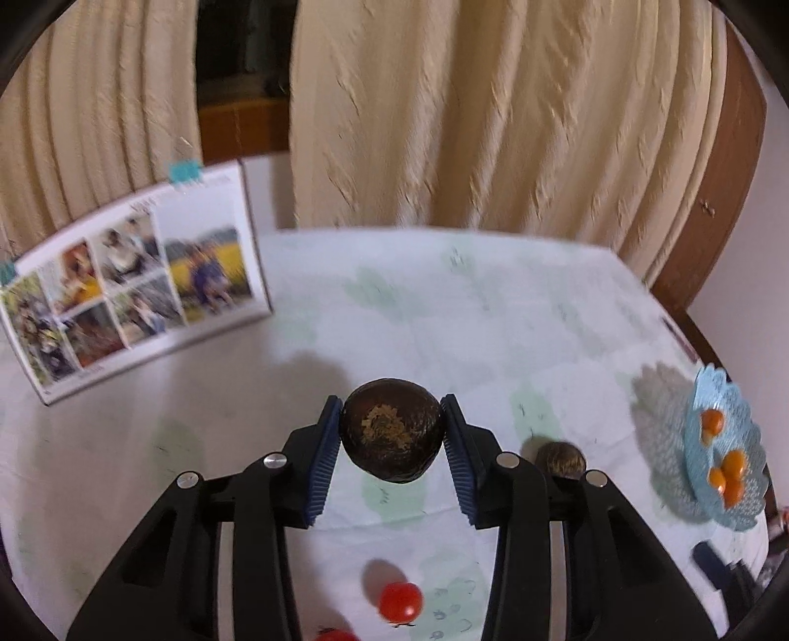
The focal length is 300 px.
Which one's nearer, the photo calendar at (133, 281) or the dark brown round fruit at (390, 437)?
dark brown round fruit
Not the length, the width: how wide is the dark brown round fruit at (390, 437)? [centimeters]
3.9
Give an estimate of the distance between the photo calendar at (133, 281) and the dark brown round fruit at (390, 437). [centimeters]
24.1
